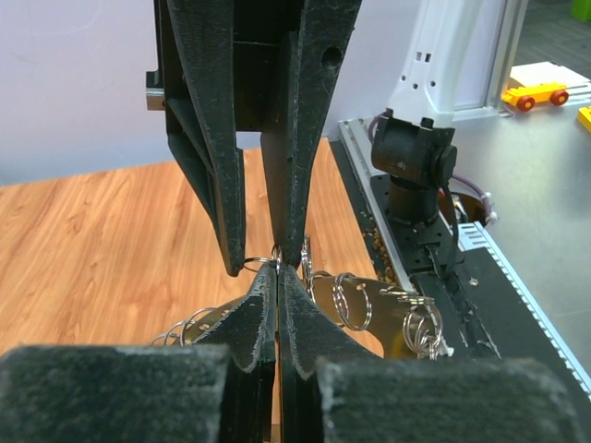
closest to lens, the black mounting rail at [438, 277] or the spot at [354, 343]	the spot at [354, 343]
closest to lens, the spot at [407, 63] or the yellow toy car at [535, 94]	the spot at [407, 63]
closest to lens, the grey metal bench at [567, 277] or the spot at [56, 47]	the grey metal bench at [567, 277]
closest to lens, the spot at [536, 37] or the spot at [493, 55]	the spot at [493, 55]
